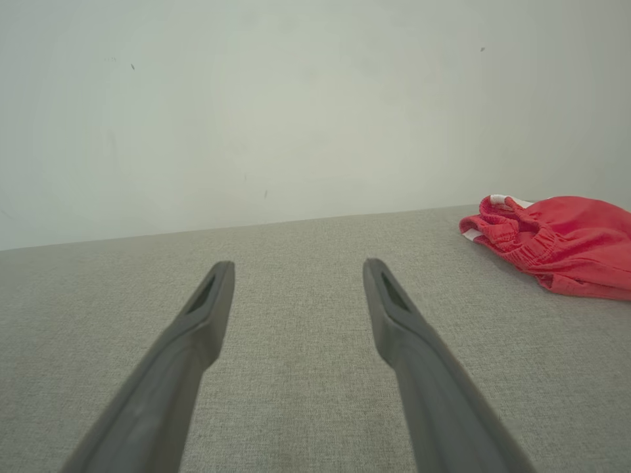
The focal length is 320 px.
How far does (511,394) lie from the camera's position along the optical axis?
192 millimetres

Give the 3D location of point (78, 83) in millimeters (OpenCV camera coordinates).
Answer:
(-423, -273, 572)

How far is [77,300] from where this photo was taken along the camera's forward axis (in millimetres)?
326

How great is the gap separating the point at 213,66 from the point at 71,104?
0.929 ft

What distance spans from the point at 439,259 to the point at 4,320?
1.485 ft

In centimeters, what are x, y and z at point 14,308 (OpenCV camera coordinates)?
(-32.6, 7.7, 32.6)

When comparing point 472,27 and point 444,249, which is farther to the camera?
point 472,27

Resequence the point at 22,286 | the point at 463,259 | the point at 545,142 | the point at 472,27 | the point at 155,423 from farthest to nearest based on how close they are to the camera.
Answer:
the point at 545,142, the point at 472,27, the point at 22,286, the point at 463,259, the point at 155,423

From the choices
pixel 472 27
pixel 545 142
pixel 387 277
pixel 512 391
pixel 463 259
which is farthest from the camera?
pixel 545 142

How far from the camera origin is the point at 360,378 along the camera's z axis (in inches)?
8.34

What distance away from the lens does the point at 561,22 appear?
0.504 m

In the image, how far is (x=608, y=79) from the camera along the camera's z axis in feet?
1.734

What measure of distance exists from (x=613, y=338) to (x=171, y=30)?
2.240 ft

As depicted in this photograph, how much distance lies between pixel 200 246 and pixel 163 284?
0.094 meters

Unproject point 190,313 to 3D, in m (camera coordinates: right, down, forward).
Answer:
(-0.034, 0.021, 0.085)

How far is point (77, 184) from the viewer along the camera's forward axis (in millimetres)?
647

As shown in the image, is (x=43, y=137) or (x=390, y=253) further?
(x=43, y=137)

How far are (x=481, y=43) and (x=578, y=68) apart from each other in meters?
0.166

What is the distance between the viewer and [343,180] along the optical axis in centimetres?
61.9

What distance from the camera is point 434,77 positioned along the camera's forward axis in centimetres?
54.4

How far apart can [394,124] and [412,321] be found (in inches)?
21.61

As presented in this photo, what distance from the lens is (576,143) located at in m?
0.570

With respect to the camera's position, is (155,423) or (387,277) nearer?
(155,423)
